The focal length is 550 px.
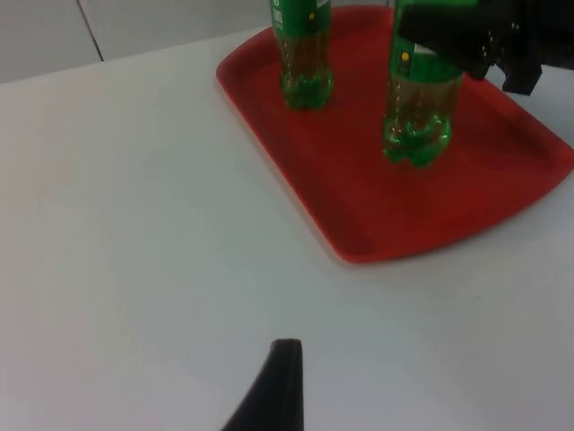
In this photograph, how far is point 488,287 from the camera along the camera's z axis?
46.2 cm

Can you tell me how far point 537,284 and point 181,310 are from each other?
0.983ft

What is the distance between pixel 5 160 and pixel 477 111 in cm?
52.1

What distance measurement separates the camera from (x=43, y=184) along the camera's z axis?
1.925 ft

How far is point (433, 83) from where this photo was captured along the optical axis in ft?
1.439

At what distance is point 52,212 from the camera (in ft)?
1.835

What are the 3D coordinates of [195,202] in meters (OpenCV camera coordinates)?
(-0.095, -0.023, 0.552)

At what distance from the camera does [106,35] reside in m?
0.699

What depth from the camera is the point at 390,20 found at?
28.12 inches

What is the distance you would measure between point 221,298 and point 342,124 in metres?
0.247

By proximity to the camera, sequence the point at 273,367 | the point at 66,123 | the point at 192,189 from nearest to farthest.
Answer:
1. the point at 273,367
2. the point at 192,189
3. the point at 66,123

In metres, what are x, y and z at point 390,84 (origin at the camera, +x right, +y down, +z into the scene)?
(0.085, -0.120, 0.471)

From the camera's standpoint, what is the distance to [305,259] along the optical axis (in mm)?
496

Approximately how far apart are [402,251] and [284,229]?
0.113 meters

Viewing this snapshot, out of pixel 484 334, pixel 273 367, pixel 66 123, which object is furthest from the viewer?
pixel 66 123

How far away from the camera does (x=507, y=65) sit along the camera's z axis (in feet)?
1.307

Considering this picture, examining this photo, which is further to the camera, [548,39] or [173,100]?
[173,100]

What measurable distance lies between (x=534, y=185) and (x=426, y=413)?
25.0 cm

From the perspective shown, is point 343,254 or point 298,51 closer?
point 343,254

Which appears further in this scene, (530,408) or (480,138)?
(480,138)

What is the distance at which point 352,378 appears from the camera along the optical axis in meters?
0.421

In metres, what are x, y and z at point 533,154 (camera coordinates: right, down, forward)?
(0.241, -0.070, 0.552)

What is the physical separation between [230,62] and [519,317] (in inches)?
17.19
